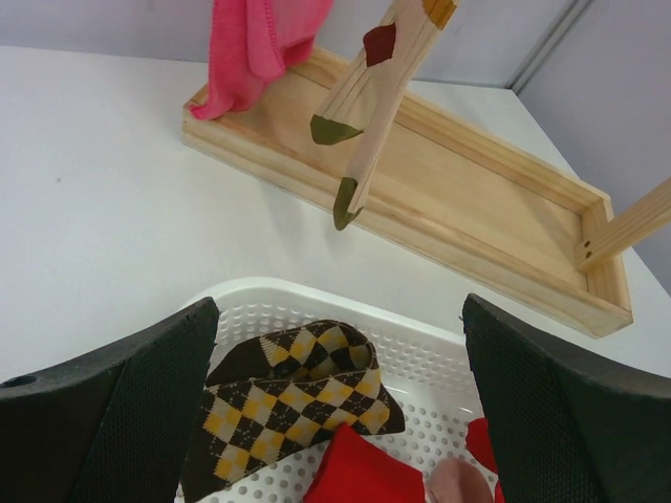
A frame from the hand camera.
The distance from the camera to the surface at x=558, y=205 comes out to 0.64 m.
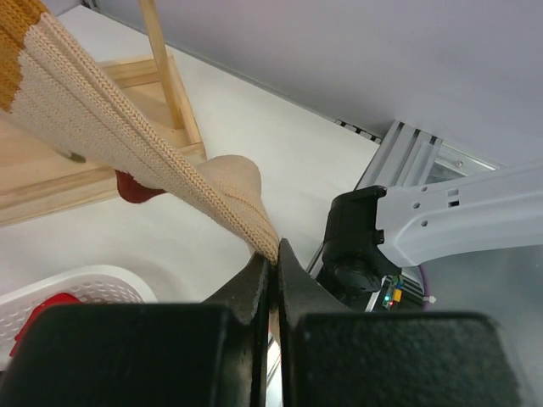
The distance from the camera to the surface at x=134, y=102 comes out to 0.56 m.
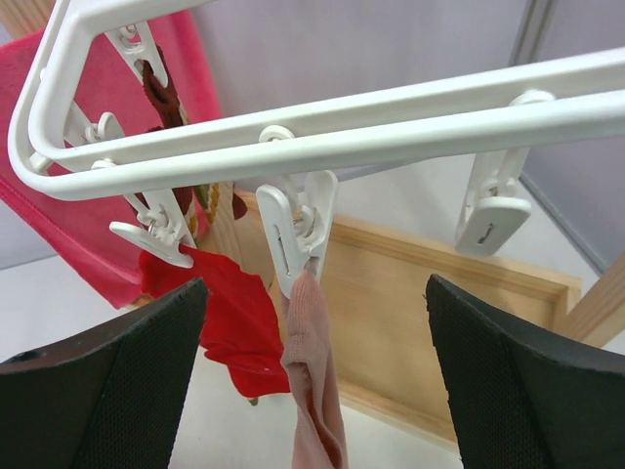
The distance from the camera to the surface at x=85, y=53 comes out to 0.18 m.
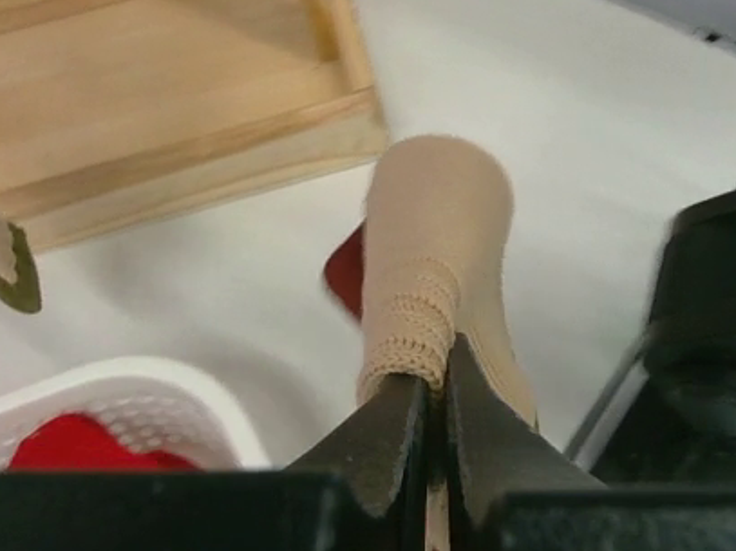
The distance from the camera to the surface at x=386, y=44 comes out to 0.53 m.
